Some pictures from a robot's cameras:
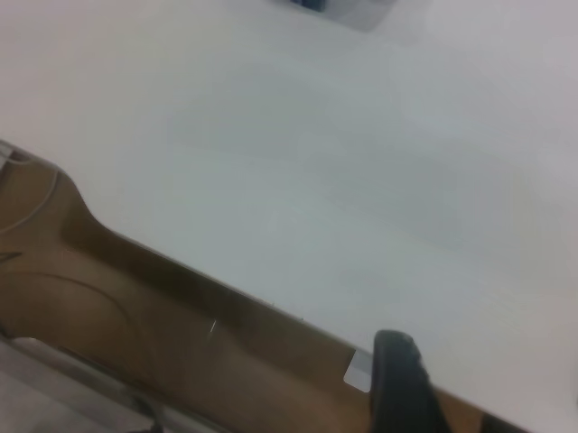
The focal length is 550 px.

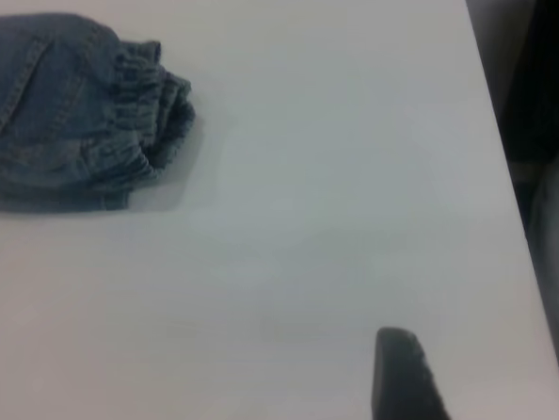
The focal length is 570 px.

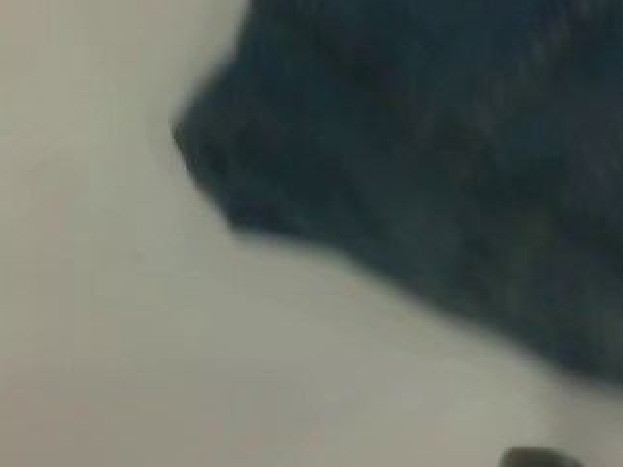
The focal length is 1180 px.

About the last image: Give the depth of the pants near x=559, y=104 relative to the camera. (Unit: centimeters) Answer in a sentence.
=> Judging by eye, the pants near x=559, y=104 are 49.2 cm from the camera.
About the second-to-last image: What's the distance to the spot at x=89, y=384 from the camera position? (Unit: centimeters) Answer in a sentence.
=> Judging by eye, the spot at x=89, y=384 is 40.7 cm from the camera.
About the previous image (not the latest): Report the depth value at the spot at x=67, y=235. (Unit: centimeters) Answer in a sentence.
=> From the lens, the spot at x=67, y=235 is about 47.3 cm away.
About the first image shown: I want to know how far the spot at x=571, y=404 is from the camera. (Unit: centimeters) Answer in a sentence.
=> Looking through the camera, the spot at x=571, y=404 is about 11.7 cm away.
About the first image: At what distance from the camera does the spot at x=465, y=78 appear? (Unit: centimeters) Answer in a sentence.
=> The spot at x=465, y=78 lies at roughly 40.7 cm from the camera.
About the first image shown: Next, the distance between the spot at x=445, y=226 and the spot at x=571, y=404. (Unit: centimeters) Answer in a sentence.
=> The estimated distance from the spot at x=571, y=404 to the spot at x=445, y=226 is 27.0 cm.
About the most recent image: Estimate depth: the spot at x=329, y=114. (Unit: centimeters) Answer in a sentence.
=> Measured from the camera, the spot at x=329, y=114 is 51.7 cm away.
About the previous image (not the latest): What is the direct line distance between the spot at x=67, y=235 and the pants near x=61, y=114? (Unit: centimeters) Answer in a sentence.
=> Measured point to point, the spot at x=67, y=235 and the pants near x=61, y=114 are 11.4 cm apart.
